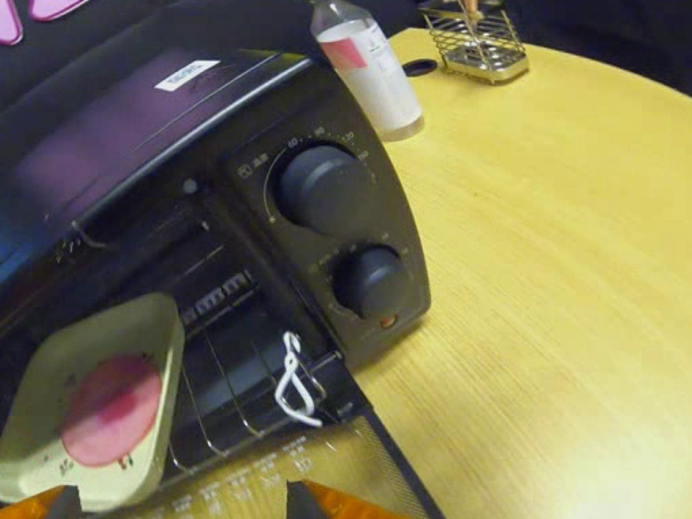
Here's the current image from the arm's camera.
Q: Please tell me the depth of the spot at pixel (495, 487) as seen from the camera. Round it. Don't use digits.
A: nineteen centimetres
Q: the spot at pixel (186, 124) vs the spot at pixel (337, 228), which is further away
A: the spot at pixel (337, 228)
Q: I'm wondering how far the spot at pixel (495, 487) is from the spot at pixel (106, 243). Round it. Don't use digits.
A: twenty-one centimetres
